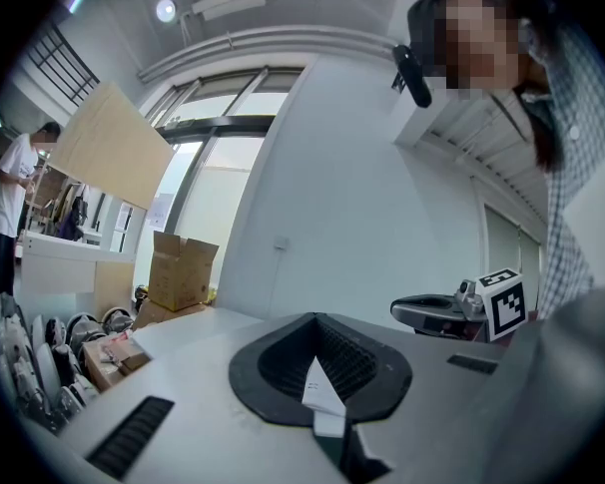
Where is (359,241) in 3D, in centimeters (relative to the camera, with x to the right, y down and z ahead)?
(39.0, -0.7, 98.2)

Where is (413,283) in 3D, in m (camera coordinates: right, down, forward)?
(0.806, 0.308, 0.917)

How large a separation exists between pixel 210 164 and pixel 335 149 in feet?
4.779

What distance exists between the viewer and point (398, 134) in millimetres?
1032

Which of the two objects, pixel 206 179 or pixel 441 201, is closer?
pixel 441 201

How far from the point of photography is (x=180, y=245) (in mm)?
705

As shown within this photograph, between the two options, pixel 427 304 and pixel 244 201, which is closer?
pixel 427 304

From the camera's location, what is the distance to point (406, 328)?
86.4 cm

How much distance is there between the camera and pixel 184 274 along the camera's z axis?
0.755m

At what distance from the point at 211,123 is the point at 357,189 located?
2.068 meters

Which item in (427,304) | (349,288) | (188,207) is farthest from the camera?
(188,207)

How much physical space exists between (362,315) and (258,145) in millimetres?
1974

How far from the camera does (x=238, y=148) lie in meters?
1.572

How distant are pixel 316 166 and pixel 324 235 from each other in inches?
21.72

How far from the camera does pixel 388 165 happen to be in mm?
1082

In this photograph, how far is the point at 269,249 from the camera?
39.13 inches

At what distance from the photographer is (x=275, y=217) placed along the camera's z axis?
40.62 inches

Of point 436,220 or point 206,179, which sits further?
point 206,179

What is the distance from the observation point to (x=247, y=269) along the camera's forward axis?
0.975 m

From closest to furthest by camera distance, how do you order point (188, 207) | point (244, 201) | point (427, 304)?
point (427, 304)
point (244, 201)
point (188, 207)

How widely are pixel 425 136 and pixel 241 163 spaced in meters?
1.963

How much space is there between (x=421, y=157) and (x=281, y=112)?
4.731ft

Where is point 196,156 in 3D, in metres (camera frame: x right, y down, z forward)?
(-1.303, -1.040, 1.489)
